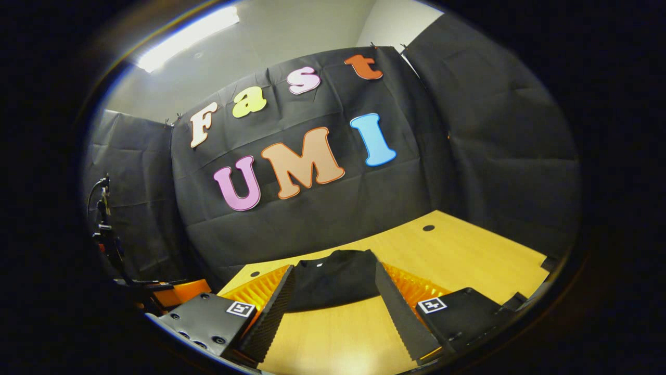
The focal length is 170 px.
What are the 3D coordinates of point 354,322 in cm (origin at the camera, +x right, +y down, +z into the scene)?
(6.0, 31.6, 30.8)

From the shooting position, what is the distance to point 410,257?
0.507 m

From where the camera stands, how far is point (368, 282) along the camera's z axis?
17.97 inches

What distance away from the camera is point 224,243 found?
0.883 metres

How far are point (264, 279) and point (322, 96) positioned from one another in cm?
94.0

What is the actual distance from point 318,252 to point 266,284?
74.1 centimetres

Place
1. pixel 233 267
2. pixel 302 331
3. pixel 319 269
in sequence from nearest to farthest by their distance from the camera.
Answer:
1. pixel 302 331
2. pixel 319 269
3. pixel 233 267

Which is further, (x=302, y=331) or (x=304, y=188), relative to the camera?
(x=304, y=188)

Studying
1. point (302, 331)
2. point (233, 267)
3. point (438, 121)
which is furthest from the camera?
point (233, 267)

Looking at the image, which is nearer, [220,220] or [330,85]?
[330,85]

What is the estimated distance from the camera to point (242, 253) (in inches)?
34.95

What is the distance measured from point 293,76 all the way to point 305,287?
118.7cm

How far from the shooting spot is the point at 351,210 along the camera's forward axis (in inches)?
32.77

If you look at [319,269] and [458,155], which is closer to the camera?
[319,269]

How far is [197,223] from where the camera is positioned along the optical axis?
0.874m

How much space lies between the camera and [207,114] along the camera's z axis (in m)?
0.794

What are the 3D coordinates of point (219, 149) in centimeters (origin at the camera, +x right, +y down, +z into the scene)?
(-64.8, -36.5, 81.8)

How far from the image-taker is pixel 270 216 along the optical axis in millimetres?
852

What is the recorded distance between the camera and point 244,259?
893 mm

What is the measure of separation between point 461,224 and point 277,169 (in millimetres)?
890

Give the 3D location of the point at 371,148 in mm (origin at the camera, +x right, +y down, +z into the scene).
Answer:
(211, -309, 785)

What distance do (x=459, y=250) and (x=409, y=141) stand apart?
25.24 inches

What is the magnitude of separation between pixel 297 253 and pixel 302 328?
56.5 cm
